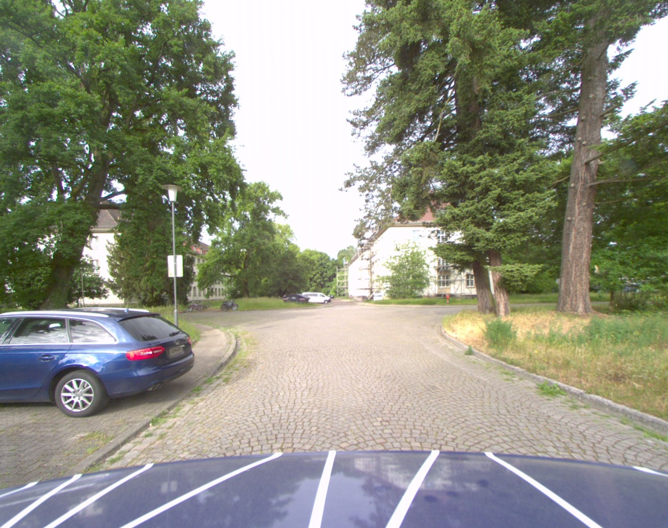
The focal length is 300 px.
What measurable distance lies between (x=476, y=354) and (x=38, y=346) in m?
8.91

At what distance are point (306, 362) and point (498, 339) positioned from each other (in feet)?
15.8

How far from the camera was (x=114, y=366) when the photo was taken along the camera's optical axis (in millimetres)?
3960

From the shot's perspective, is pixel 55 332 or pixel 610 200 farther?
pixel 610 200

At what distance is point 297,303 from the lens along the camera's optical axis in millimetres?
38006

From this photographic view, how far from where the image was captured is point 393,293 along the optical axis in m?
43.5

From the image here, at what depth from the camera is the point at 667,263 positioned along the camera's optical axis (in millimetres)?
9253

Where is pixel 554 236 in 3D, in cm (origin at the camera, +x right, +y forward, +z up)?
(1108, 1560, 134)

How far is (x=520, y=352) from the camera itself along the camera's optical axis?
6.86m

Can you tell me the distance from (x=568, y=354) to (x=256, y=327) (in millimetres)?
13693

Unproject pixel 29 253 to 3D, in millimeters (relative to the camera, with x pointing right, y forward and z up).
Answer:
(-15392, 15538, 480)

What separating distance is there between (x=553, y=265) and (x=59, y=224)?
25.8 meters

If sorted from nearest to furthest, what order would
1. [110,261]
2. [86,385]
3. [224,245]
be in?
[86,385] → [110,261] → [224,245]

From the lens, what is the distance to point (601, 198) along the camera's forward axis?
13226mm

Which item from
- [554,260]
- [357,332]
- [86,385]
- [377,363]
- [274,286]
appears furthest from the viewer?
[274,286]

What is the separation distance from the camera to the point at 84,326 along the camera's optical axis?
427cm

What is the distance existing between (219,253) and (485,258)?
5046 centimetres

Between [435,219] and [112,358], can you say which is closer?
[112,358]

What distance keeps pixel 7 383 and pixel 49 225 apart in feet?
51.2

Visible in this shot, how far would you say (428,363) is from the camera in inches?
281

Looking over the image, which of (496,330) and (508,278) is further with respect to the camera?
(508,278)

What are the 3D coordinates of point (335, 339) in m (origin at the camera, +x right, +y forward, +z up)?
(0.07, 10.85, -2.76)

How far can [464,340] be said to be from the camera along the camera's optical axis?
962 centimetres
